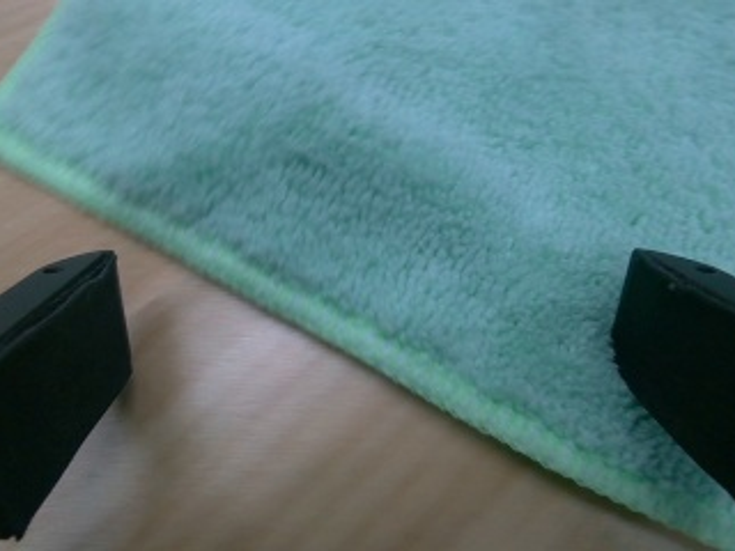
[INFO] the cloth seen at 494,173 camera distance (centimeters): 10.1
[INFO] estimated 3D distance, the surface at 465,340 to the cloth seen at 494,173 (centimeters): 3.5
[INFO] distance from the surface at 274,368 to the surface at 641,359 (centimeters): 6.4
[INFO] sensor-to-surface at 274,368 distance (centimeters): 9.6
[INFO] measured distance the surface at 699,251 to the surface at 632,510 (centimeters): 5.0
[INFO] the surface at 641,359 depth (centimeters): 8.4
[INFO] true distance the surface at 148,350 to the surface at 499,402 (centimeters): 6.7
